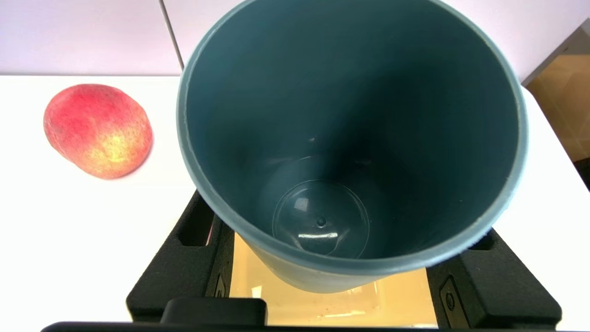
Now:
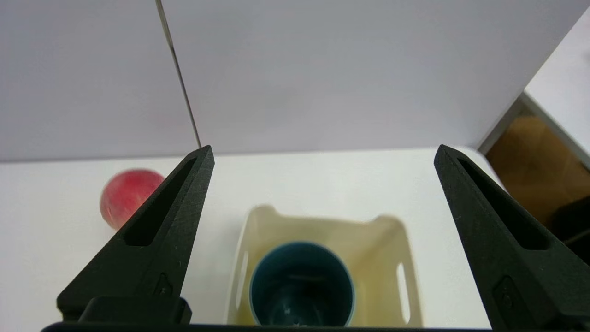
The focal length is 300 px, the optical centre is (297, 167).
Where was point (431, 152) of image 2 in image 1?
hidden
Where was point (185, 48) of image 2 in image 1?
out of view
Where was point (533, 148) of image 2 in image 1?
[555, 97]
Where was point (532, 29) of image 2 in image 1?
out of view
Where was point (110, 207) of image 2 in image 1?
[55, 130]
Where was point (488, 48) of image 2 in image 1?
out of view
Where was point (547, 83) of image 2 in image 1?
out of view
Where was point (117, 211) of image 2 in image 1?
[64, 136]
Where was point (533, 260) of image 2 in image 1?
on the gripper
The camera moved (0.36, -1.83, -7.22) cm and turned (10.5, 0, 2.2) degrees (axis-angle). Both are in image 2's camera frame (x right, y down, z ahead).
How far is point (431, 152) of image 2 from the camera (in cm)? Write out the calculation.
Match in image 1: hidden, so can't triangulate
Estimated depth: about 46.4 cm
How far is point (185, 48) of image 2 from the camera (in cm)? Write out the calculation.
Match in image 1: out of view, so can't triangulate
Estimated depth: about 30.6 cm
